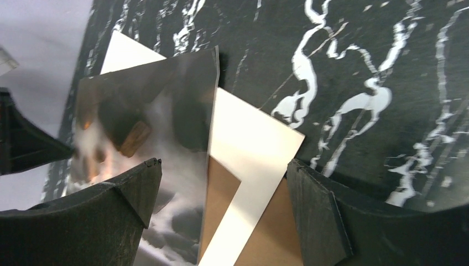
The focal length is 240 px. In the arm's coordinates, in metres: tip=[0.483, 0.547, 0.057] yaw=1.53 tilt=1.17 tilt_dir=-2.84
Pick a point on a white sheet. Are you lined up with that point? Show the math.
White sheet: at (254, 143)
Going straight down, the gripper lands at: (249, 165)
Offset right in the image ≈ 0.004 m
Offset up in the image ≈ 0.015 m
Image right, in the arm's axes = (cos(yaw), sin(yaw)) = (cos(1.53), sin(1.53)) = (0.041, 0.999)
Image up, in the arm's axes = (-sin(yaw), cos(yaw)) = (-0.999, 0.041)
Move = offset right × image right + offset up × image up = 0.004 × (0.041, 0.999) + 0.015 × (-0.999, 0.041) = (-0.015, 0.005) m
New position = tip + move = (0.483, 0.547) + (-0.015, 0.005) = (0.468, 0.552) m
Length of the move = √((-0.015)² + 0.005²) = 0.016 m
Lined up (within 0.02 m)? 0.016 < 0.02, so yes
